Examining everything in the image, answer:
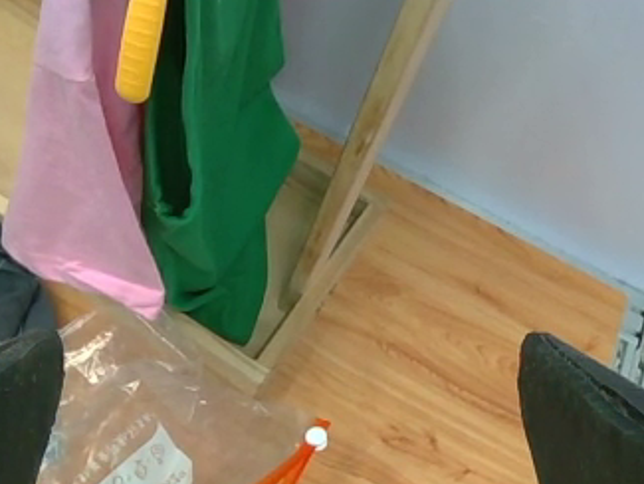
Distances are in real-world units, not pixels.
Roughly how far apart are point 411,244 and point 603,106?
232 mm

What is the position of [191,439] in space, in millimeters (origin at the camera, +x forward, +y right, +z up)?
(529, -90, -136)

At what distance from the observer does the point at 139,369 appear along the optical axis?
1.839ft

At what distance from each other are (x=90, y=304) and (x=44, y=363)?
56.8 cm

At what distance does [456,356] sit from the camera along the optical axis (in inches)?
29.60

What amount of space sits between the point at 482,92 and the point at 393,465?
36.7 centimetres

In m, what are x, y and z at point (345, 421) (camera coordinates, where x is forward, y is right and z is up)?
(0.690, 0.021, -0.161)

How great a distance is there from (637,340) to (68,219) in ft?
2.093

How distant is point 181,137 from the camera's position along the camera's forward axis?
16.91 inches

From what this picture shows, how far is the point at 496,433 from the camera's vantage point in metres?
0.717

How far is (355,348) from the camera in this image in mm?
730

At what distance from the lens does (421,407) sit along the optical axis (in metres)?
0.714

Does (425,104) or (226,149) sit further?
(425,104)

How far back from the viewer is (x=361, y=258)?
30.96 inches

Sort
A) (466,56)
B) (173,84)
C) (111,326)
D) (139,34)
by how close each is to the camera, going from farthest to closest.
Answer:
(466,56)
(111,326)
(173,84)
(139,34)

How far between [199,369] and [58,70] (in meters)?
0.317

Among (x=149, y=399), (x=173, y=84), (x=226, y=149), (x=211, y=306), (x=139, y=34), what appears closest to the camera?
(x=139, y=34)

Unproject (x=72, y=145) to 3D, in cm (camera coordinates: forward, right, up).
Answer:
(39.3, -12.7, 4.9)

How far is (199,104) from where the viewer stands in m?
0.414

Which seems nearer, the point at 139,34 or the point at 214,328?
the point at 139,34

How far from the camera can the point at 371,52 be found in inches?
30.61

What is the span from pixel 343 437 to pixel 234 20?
1.319ft

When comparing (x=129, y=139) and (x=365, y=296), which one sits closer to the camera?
(x=129, y=139)
